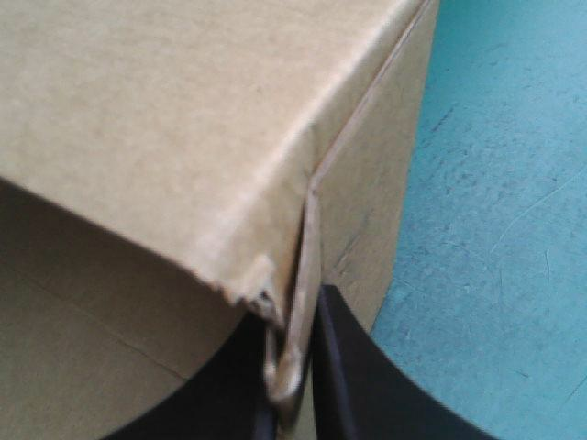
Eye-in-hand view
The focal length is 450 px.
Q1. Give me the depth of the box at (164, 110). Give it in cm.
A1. 9.6 cm.

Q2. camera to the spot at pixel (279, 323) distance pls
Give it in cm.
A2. 8.7 cm.

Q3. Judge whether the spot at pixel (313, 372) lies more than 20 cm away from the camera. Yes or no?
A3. No.

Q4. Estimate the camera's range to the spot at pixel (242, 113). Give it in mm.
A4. 94 mm.

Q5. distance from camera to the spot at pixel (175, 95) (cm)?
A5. 9.8 cm.

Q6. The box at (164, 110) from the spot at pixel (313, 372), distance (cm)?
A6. 6.6 cm.

